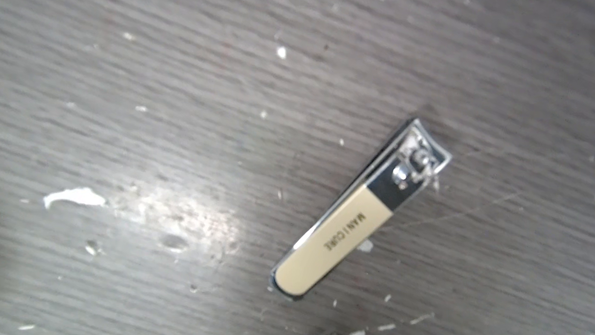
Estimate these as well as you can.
1. how long is the small clipper at pixel (410,159)
Measure in mm.
Approximately 54 mm
2. To grasp the small clipper at pixel (410,159), what opening width is needed? Measure in mm.
Approximately 12 mm
3. Estimate the distance from the camera to the small clipper at pixel (410,159). Measure in mm.
Approximately 74 mm
